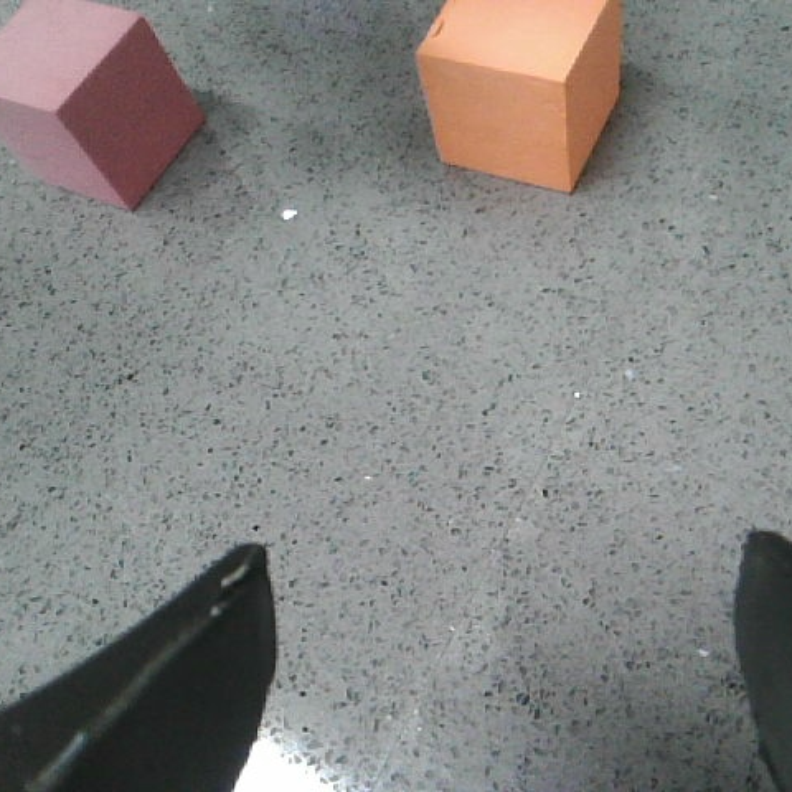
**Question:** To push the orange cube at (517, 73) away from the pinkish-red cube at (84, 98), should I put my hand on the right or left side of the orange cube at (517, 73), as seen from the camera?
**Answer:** Left

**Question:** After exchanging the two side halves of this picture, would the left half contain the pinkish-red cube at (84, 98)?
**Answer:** No

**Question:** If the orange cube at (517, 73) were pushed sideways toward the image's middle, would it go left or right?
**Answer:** Left

